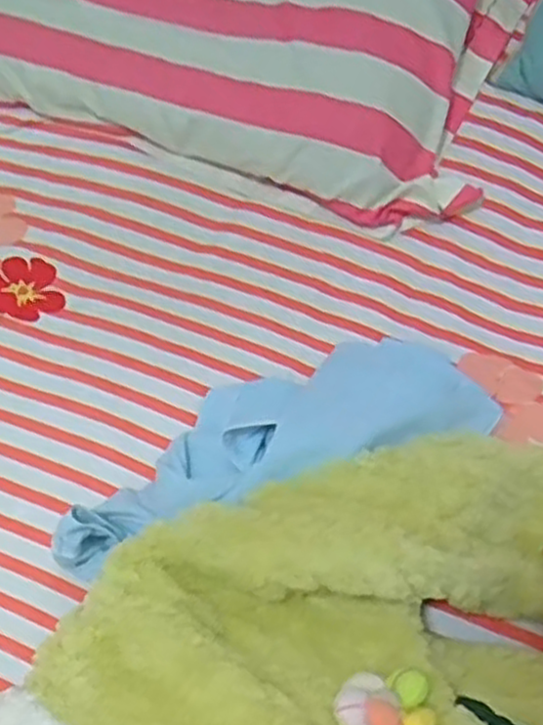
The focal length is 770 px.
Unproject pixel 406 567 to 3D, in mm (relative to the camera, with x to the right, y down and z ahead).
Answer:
(103, 156, 585)

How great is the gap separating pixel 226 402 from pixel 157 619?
243mm

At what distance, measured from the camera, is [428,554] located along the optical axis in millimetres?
590

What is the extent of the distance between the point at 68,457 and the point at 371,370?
0.311 meters

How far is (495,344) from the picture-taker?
2.642 ft

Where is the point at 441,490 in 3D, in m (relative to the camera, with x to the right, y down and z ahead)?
(0.143, 0.108, 0.650)

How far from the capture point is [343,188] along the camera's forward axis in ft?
2.762

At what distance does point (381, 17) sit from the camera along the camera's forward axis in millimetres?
861

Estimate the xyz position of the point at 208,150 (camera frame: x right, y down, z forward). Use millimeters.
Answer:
(-72, -238, 885)

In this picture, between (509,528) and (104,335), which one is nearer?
(509,528)

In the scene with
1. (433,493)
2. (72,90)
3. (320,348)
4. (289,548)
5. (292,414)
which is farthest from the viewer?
(72,90)

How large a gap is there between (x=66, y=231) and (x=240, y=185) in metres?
0.204

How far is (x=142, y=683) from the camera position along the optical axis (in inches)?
21.42

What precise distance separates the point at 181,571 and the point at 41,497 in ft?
0.682

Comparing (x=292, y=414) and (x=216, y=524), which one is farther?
(x=292, y=414)

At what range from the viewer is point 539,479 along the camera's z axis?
69.0 centimetres

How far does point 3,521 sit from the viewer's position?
729 millimetres

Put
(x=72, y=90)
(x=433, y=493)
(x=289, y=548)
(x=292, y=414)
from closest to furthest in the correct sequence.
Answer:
(x=289, y=548), (x=433, y=493), (x=292, y=414), (x=72, y=90)

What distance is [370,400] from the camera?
29.20 inches

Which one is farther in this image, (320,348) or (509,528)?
(320,348)

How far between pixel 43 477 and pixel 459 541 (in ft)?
1.295

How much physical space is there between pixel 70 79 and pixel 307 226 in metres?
0.329

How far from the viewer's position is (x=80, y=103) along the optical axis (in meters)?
0.908
